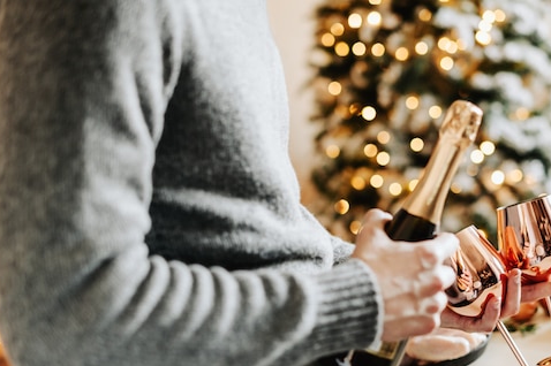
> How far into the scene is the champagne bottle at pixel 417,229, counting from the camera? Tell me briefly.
Around 91.2 centimeters.
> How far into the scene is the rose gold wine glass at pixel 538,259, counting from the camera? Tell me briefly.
Around 107.7 centimeters.
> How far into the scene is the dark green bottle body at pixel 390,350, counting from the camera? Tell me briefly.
Around 90.2 centimeters.
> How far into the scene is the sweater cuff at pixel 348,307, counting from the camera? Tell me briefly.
Around 79.1 centimeters.
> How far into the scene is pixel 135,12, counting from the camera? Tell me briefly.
Around 72.3 centimeters.
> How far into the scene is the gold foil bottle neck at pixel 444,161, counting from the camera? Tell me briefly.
Around 88.5 centimeters.
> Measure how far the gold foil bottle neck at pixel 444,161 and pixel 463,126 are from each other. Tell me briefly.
It comes to 4.3 centimeters.
